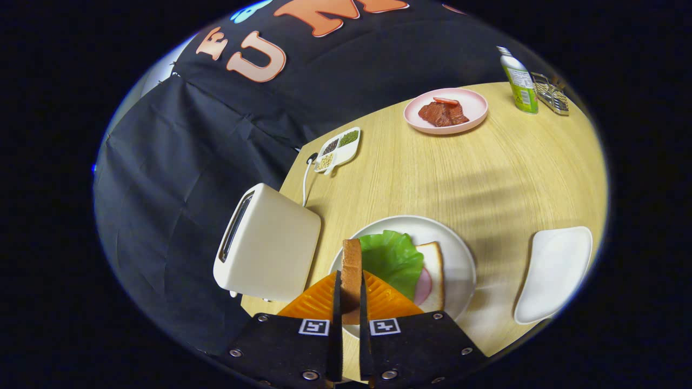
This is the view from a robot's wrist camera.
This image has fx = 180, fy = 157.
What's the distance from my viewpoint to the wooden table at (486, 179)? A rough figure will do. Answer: Somewhere near 20 cm.
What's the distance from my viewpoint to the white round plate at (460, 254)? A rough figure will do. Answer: Somewhere near 17 cm.
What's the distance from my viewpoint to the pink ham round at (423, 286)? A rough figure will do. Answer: Somewhere near 17 cm.
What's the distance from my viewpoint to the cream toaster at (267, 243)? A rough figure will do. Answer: Somewhere near 25 cm.
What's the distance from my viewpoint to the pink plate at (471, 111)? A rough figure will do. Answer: Somewhere near 27 cm.
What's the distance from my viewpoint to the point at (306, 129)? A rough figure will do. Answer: Somewhere near 91 cm.
